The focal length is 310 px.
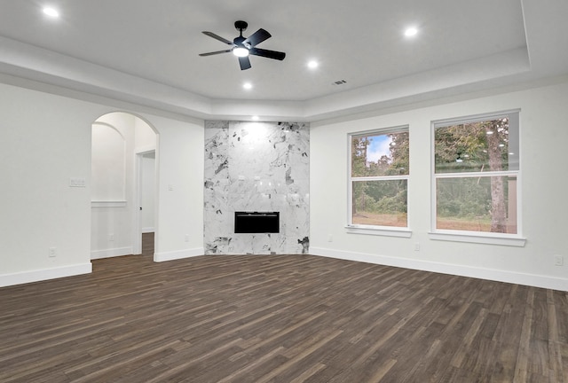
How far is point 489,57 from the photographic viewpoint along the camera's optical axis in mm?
4234

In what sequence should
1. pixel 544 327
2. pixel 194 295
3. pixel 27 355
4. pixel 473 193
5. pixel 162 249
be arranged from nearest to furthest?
pixel 27 355, pixel 544 327, pixel 194 295, pixel 473 193, pixel 162 249

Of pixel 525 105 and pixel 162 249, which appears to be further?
pixel 162 249

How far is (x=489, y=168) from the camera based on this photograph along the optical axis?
186 inches

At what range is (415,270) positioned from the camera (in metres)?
5.09

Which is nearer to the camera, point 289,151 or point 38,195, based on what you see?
point 38,195

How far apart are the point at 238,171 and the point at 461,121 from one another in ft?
13.7

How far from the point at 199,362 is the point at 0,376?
1.25 m

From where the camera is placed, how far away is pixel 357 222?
241 inches

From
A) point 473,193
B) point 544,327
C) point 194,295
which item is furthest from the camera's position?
point 473,193

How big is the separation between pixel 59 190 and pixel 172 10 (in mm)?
3156

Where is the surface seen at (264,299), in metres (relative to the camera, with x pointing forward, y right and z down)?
(3.59, -0.23, 1.24)

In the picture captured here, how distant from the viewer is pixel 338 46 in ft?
13.2

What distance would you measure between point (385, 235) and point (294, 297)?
2.62m

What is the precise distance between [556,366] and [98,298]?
14.2 feet

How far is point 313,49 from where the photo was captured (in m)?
4.09

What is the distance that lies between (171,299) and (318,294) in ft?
5.64

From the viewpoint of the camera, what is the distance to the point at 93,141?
6.17 m

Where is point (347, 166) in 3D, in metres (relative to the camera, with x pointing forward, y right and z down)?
(6.19, 1.26, -0.50)

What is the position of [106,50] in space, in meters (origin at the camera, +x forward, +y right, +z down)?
(4.13, -2.35, -1.87)

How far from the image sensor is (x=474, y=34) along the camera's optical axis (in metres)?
3.65

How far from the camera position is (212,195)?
21.2 ft
